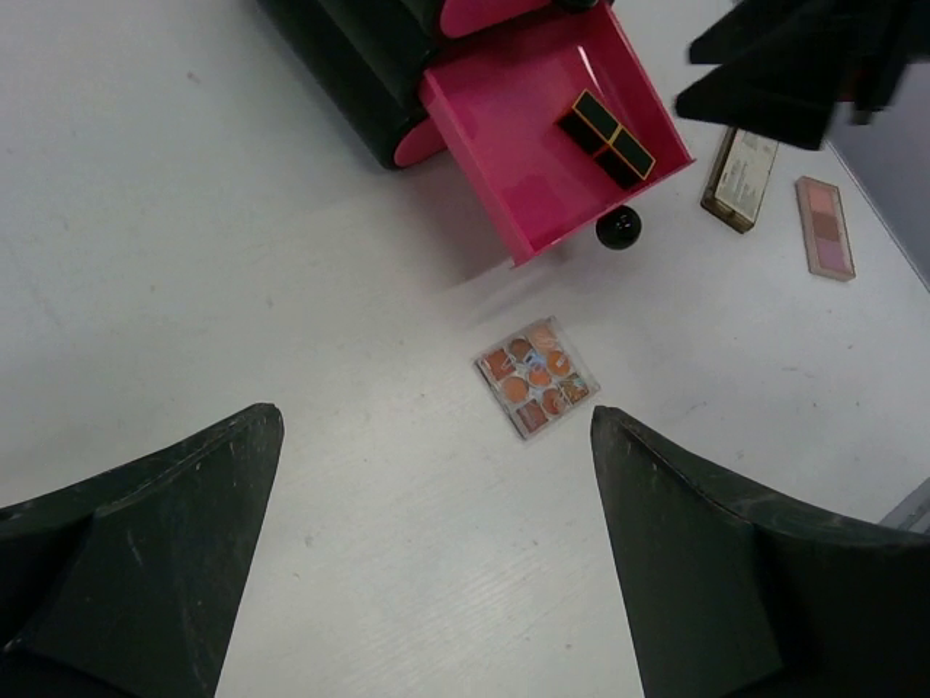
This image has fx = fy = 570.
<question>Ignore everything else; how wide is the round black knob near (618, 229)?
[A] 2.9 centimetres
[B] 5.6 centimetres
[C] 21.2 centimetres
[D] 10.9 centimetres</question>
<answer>[A] 2.9 centimetres</answer>
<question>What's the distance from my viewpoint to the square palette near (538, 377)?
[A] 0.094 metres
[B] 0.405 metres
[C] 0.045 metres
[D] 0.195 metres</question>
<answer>[B] 0.405 metres</answer>
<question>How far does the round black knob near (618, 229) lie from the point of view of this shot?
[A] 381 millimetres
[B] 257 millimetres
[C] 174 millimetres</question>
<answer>[A] 381 millimetres</answer>
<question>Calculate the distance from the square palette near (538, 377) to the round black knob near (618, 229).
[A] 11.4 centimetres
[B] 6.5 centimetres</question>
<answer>[A] 11.4 centimetres</answer>
